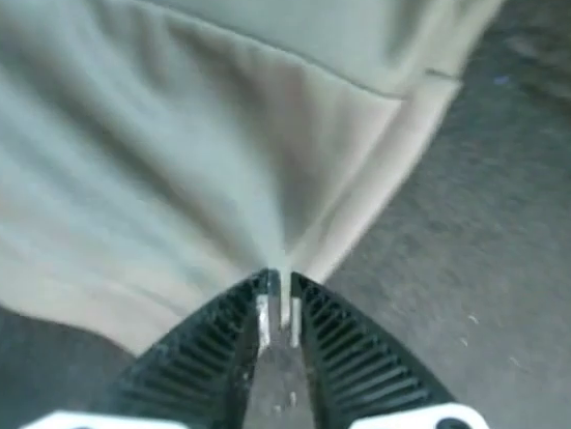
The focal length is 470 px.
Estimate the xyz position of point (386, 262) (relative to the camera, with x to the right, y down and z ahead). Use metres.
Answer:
(0.031, 0.015, 0.141)

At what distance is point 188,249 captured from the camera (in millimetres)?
135

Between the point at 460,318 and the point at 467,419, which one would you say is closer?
the point at 467,419

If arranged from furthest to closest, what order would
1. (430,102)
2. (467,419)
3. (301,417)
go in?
1. (301,417)
2. (430,102)
3. (467,419)

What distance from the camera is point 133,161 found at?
12.7 centimetres

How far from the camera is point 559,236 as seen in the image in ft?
0.448

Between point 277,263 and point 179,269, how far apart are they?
0.093ft

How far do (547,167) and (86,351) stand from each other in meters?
0.150

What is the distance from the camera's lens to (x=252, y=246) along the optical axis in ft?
0.435

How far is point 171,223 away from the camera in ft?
0.435

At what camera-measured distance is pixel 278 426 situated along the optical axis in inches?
6.44

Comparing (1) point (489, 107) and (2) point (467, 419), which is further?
(1) point (489, 107)

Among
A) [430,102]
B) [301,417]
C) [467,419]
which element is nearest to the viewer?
[467,419]

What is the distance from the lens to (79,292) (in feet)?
0.461

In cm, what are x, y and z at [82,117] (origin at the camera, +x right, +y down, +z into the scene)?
(-5.2, -2.5, 12.4)

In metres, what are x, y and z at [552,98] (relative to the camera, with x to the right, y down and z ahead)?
(0.072, -0.031, 0.122)

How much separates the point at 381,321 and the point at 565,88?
85mm

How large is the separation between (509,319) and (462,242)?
3.3cm

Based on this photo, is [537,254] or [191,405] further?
[537,254]

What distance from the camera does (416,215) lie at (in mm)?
135

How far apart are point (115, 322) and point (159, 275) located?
22 mm

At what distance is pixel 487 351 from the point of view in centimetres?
15.2

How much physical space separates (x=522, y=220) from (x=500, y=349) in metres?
0.046
